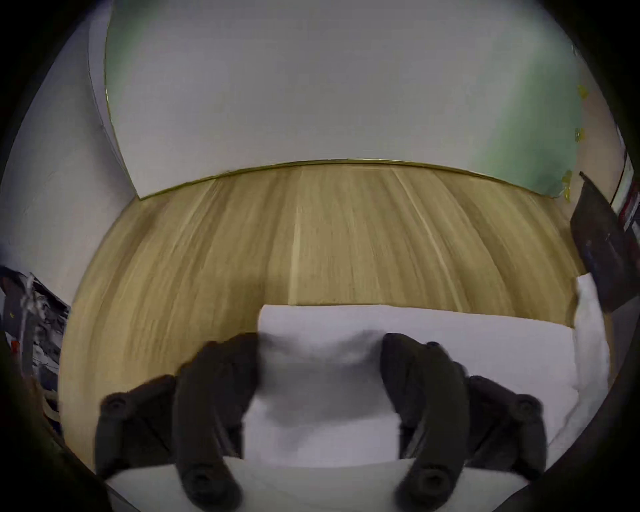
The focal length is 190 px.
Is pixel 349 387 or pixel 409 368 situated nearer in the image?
pixel 409 368

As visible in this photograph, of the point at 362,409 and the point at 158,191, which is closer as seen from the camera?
the point at 362,409

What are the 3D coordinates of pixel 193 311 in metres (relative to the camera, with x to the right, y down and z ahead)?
(-0.106, 0.046, 0.131)

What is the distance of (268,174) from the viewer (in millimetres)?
252

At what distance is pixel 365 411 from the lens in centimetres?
8.8

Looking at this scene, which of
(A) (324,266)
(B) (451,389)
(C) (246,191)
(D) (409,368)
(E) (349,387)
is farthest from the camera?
(C) (246,191)

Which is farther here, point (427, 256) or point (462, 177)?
point (462, 177)

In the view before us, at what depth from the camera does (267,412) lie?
3.49 inches

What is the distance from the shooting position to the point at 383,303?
0.133 metres

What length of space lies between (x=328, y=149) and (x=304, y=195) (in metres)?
0.095

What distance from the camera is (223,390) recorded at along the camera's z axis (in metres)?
0.060

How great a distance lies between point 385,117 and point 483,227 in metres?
0.197

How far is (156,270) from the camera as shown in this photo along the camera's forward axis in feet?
0.515

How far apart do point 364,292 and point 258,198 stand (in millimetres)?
165

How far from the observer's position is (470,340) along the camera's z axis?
0.103 meters

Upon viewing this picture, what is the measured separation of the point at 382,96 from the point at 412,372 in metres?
0.298

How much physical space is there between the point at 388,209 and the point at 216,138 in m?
0.261

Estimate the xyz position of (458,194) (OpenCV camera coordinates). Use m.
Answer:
(0.201, -0.091, 0.220)

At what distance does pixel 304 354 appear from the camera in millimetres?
109

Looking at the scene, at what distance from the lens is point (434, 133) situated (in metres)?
0.219

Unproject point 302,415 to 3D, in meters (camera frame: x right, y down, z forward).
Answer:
(-0.011, 0.096, 0.088)

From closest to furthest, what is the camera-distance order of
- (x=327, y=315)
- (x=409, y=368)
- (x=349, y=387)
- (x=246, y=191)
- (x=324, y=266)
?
(x=409, y=368) < (x=349, y=387) < (x=327, y=315) < (x=324, y=266) < (x=246, y=191)

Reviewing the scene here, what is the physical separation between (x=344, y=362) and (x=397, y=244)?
11.2 centimetres
